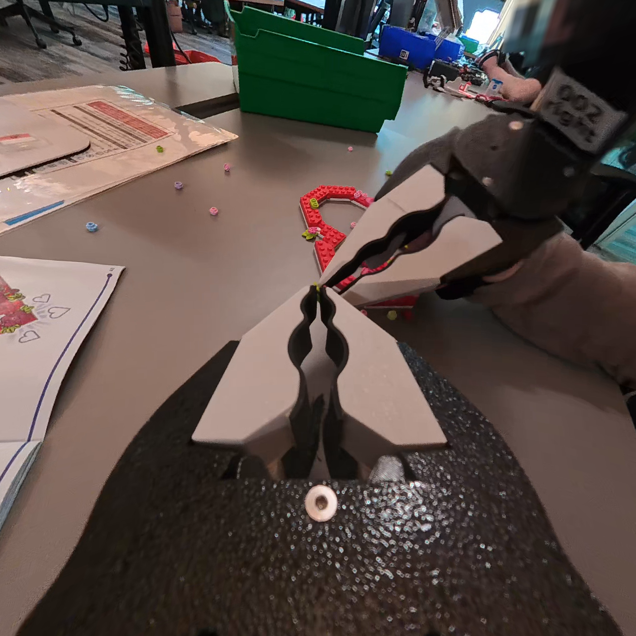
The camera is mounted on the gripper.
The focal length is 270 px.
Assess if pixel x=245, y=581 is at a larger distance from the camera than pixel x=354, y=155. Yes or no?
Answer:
No
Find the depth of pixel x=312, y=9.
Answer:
~110.1 inches
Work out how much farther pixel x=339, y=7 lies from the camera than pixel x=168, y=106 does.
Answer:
~35.2 inches
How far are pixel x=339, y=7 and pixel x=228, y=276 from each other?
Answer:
~71.5 inches
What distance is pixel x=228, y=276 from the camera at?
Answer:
~8.7 inches
